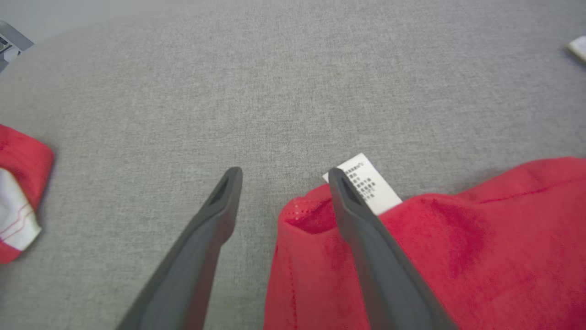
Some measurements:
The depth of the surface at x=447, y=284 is 9.6 centimeters.
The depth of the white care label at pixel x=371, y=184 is 11.6 centimeters.
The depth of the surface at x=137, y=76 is 18.5 centimeters.
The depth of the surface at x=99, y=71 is 19.7 centimeters.
